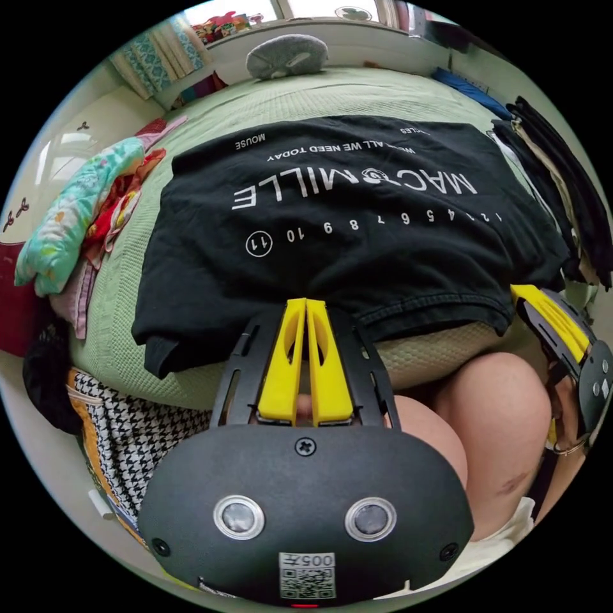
The depth of the black short-sleeve shirt at 358,255 is 14.7 centimetres.
The depth of the point at 414,179 is 15.6 centimetres.
The depth of the point at 296,262 is 15.8 centimetres.
The depth of the point at 343,216 is 15.7 centimetres.
The depth of the point at 154,386 is 18.4 centimetres.
